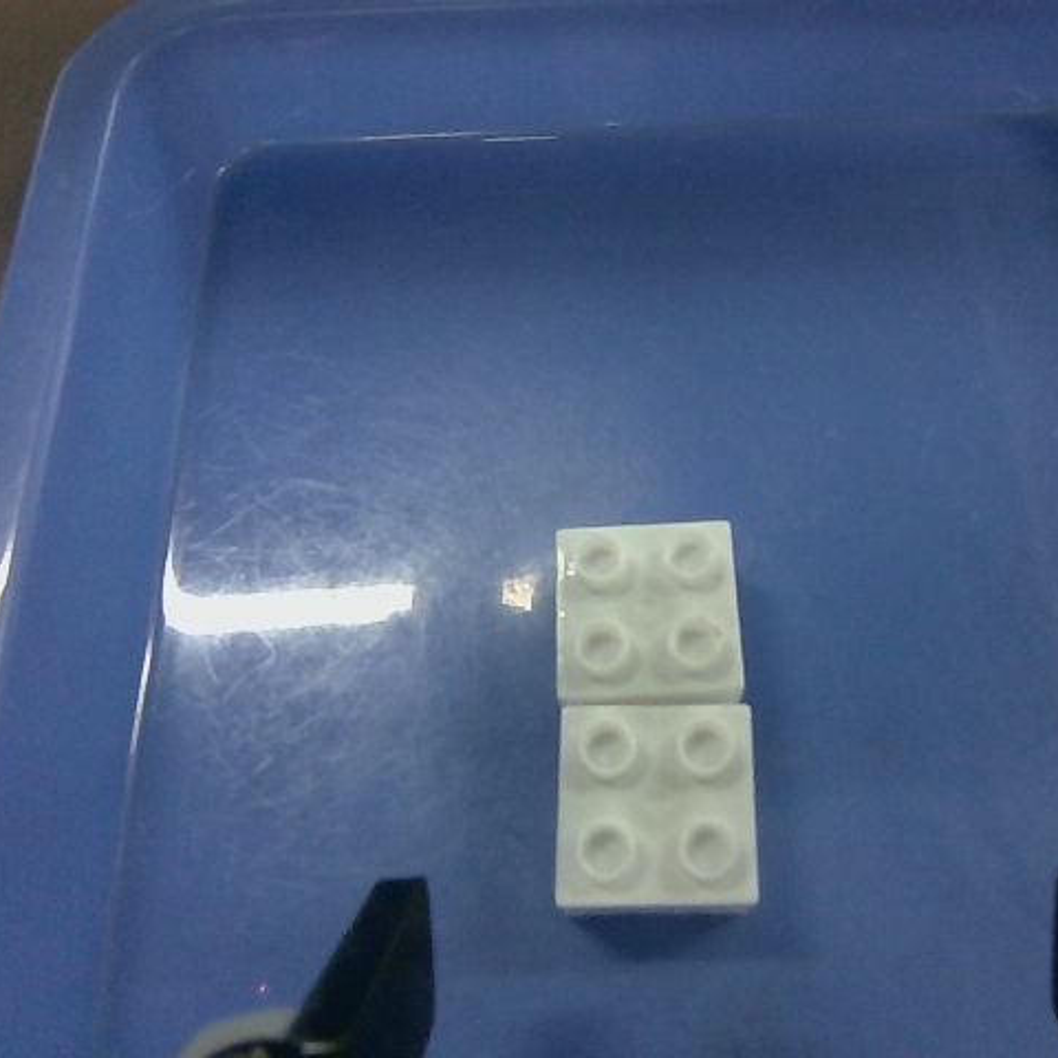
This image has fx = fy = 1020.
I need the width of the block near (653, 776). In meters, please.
roughly 0.032 m

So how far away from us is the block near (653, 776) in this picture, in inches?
It's roughly 6.7 in from the lens.

